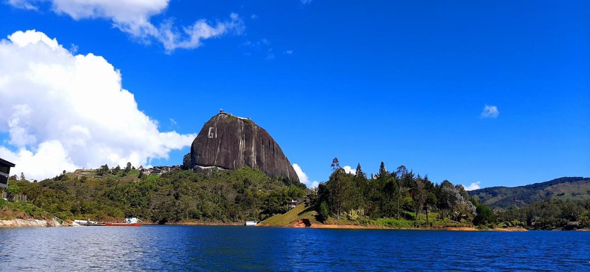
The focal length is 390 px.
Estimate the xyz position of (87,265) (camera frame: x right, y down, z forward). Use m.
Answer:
(-20.16, 12.65, 37.97)

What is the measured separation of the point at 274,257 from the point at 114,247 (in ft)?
86.5

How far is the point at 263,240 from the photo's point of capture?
77.4 m

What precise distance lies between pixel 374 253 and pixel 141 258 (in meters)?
30.1

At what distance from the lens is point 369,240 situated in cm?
7981

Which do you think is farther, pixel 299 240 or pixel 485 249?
pixel 299 240

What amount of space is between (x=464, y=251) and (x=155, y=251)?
45.4 metres

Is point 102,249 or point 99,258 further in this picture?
point 102,249

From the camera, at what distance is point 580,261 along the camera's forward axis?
49312 millimetres

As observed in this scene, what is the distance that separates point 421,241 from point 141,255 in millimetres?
55133

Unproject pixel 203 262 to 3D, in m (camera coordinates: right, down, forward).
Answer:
(-9.78, 13.50, 41.72)

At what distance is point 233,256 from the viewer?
47.8 m

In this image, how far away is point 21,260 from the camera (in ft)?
129

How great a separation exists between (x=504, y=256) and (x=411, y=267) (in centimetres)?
2140

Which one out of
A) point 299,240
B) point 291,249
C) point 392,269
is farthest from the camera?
point 299,240

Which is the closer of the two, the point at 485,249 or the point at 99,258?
the point at 99,258

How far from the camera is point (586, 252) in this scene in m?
62.1

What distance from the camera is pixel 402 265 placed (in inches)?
1640

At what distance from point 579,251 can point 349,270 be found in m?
49.2

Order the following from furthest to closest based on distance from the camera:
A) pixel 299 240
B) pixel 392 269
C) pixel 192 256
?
pixel 299 240, pixel 192 256, pixel 392 269

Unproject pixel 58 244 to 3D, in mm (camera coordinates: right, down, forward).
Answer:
(-35449, 16223, 58438)

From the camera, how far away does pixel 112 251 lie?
168ft

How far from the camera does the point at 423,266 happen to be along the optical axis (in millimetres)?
41375
